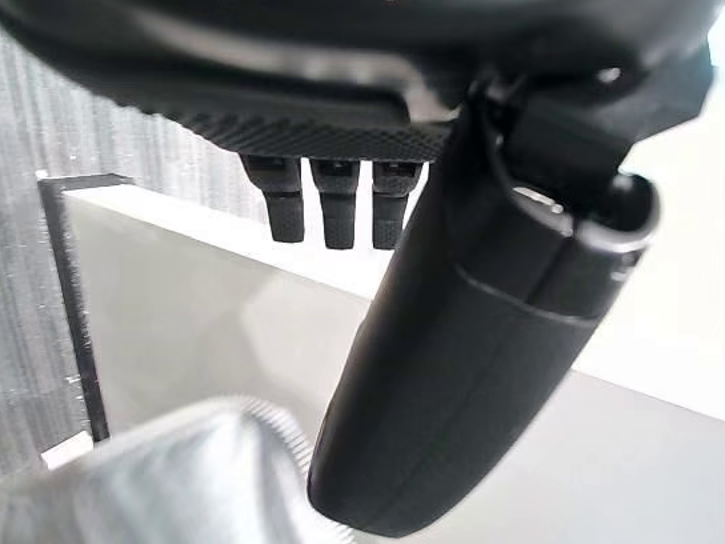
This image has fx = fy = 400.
Which is nearest the camera out of the point at (363, 18) and the point at (141, 122)?
the point at (363, 18)
From this vantage point, how far off is the point at (365, 460)? No need to be exact. Spell it out.
eight centimetres
In this picture, how far from the camera is the point at (613, 451)? No need to be exact. Spell it out.
twenty-two centimetres
Tell me which of the point at (467, 367) and the point at (297, 346) is more distant from the lens.
the point at (297, 346)
If I drew a straight line from the point at (297, 346) to the point at (453, 74), how long would it be? No need to be exact. Spell it out.
thirty-one centimetres
